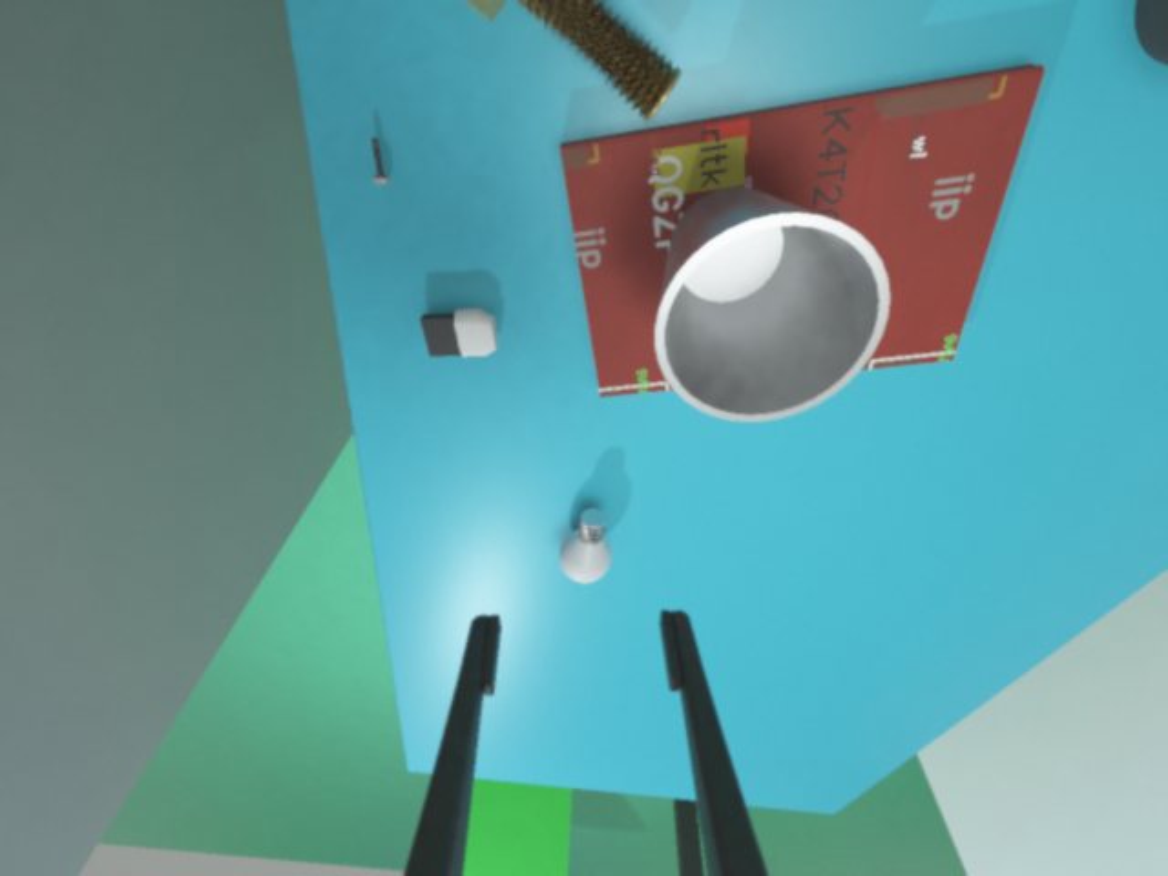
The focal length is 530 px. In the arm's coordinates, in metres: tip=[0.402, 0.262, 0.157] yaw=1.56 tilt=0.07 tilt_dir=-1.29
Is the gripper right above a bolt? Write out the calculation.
Bolt: at (603, 46)
Going straight down, the gripper lands at: (595, 319)
Offset right in the picture ~ 0.002 m
Offset up in the picture ~ 0.105 m
Picture right, in the arm's axes = (cos(yaw), sin(yaw)) = (cos(1.56), sin(1.56)) = (0.011, 1.000)
Picture up, in the arm's axes = (-sin(yaw), cos(yaw)) = (-1.000, 0.011)
Move = offset right * picture right + offset up * picture up = 0.002 * (0.011, 1.000) + 0.105 * (-1.000, 0.011) = (-0.105, 0.003) m
New position = tip + move = (0.402, 0.262) + (-0.105, 0.003) = (0.297, 0.265) m
Distance to move = sqrt((-0.105)**2 + 0.003**2) = 0.105 m
Lined up (within 0.02 m)? 0.105 >= 0.02, so no
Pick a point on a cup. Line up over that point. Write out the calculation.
Cup: at (765, 307)
Going straight down, the gripper lands at: (595, 319)
Offset right in the picture ~ 0.073 m
Offset up in the picture ~ 0.015 m
Picture right, in the arm's axes = (cos(yaw), sin(yaw)) = (cos(1.56), sin(1.56)) = (0.011, 1.000)
Picture up, in the arm's axes = (-sin(yaw), cos(yaw)) = (-1.000, 0.011)
Move = offset right * picture right + offset up * picture up = 0.073 * (0.011, 1.000) + 0.015 * (-1.000, 0.011) = (-0.014, 0.073) m
New position = tip + move = (0.402, 0.262) + (-0.014, 0.073) = (0.388, 0.335) m
Distance to move = sqrt((-0.014)**2 + 0.073**2) = 0.074 m
Lined up before moving (within 0.02 m)? 0.074 >= 0.02, so no
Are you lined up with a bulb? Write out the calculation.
Bulb: at (586, 548)
Going straight down, the gripper lands at: (595, 319)
Offset right in the picture ~ -0.004 m
Offset up in the picture ~ -0.149 m
Picture right, in the arm's axes = (cos(yaw), sin(yaw)) = (cos(1.56), sin(1.56)) = (0.011, 1.000)
Picture up, in the arm's axes = (-sin(yaw), cos(yaw)) = (-1.000, 0.011)
Move = offset right * picture right + offset up * picture up = -0.004 * (0.011, 1.000) + (-0.149) * (-1.000, 0.011) = (0.149, -0.006) m
New position = tip + move = (0.402, 0.262) + (0.149, -0.006) = (0.551, 0.256) m
Distance to move = sqrt(0.149**2 + (-0.006)**2) = 0.149 m
Lined up (within 0.02 m)? 0.149 >= 0.02, so no
